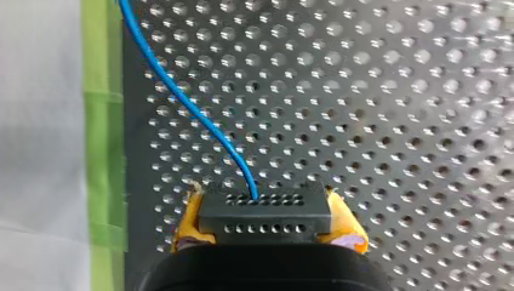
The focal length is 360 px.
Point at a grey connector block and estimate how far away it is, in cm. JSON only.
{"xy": [284, 218], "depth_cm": 11.7}
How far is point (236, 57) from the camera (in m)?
0.283
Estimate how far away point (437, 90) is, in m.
0.249
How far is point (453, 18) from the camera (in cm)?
23.7
